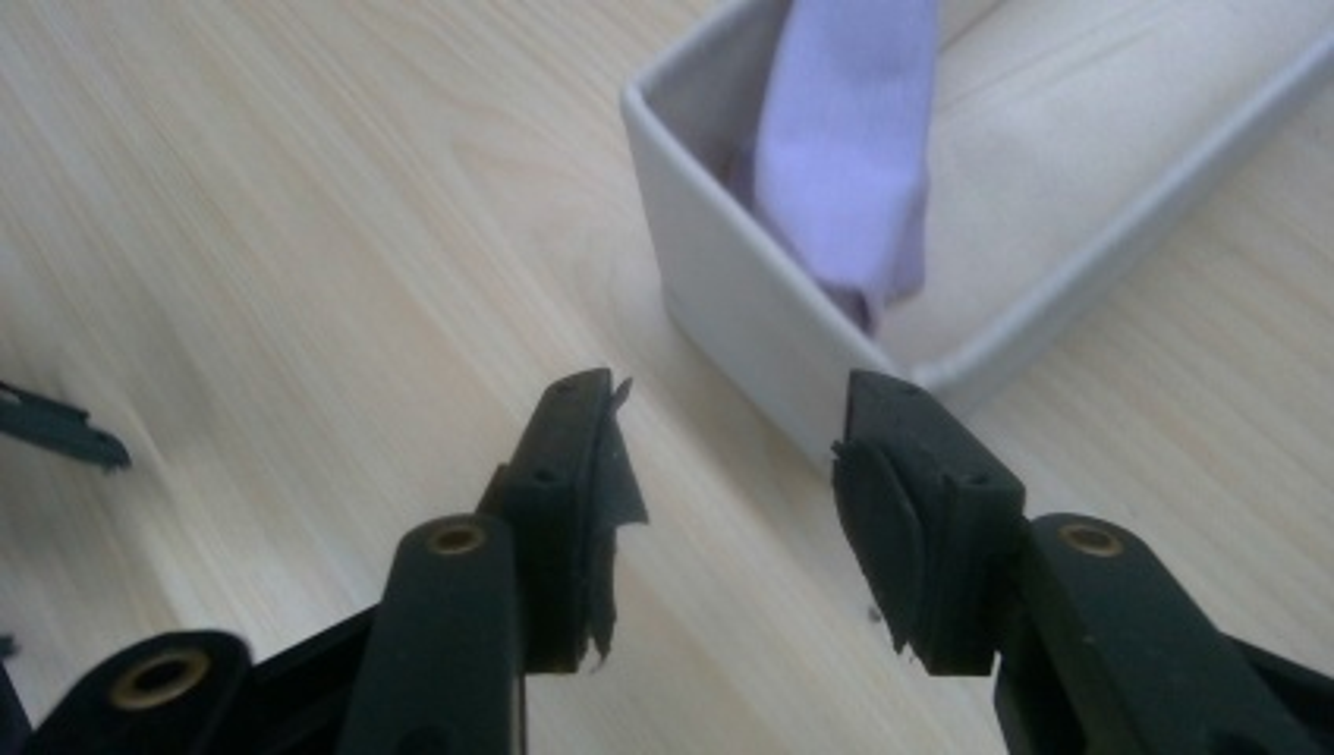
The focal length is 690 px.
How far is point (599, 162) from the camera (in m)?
0.273
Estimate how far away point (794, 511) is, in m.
0.227
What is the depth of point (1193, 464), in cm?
21.7
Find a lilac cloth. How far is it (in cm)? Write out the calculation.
Position in the image: (841, 143)
Edge pixels: (757, 157), (923, 166)
Apparent size = sqrt((923 - 757)**2 + (166 - 157)**2) = 166 px
Real size ~ 3.8 cm
Depth = focal length * real size / apparent size = 690 * 3.8 / 166 = 15.8 cm
